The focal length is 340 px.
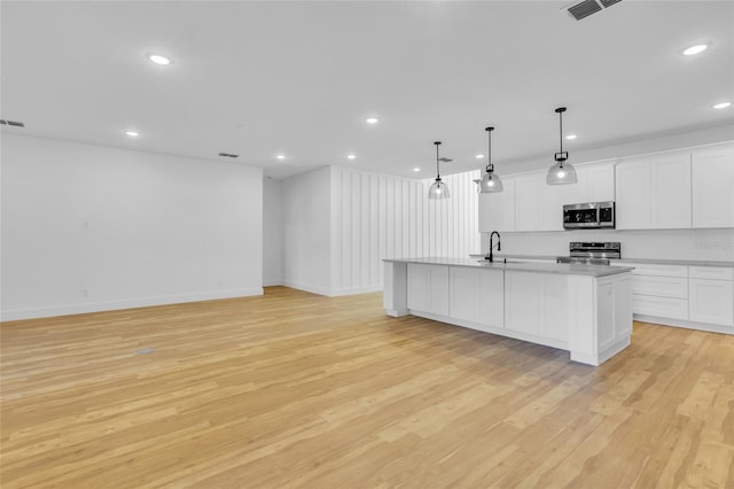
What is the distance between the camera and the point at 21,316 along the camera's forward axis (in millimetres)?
5379

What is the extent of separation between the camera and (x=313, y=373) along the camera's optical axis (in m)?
3.27

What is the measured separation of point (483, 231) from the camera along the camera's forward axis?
7.54 metres

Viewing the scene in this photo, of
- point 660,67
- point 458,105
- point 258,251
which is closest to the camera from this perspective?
point 660,67

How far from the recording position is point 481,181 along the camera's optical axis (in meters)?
4.62

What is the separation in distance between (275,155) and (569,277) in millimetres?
5354

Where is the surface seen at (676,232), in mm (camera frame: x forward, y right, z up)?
(5270, 4772, 186)

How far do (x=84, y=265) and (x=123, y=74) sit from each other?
413 cm

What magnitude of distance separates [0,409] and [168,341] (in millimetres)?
1710

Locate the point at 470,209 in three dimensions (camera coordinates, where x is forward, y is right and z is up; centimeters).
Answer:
(1042, 317, 107)

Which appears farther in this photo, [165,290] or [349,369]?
[165,290]

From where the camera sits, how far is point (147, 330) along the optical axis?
190 inches

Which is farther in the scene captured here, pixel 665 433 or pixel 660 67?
pixel 660 67

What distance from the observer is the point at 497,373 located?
3.23m

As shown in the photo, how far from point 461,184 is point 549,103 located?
6355mm

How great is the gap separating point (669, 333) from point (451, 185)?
21.1ft

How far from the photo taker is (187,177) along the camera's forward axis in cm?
689

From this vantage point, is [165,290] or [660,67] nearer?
[660,67]

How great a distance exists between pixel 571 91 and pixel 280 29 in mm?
3001

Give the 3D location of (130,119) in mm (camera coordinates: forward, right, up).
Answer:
(4602, -3193, 1678)

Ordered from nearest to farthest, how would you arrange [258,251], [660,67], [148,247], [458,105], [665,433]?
[665,433] < [660,67] < [458,105] < [148,247] < [258,251]

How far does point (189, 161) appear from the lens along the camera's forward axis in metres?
6.91

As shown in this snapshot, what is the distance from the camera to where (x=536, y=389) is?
2896 mm
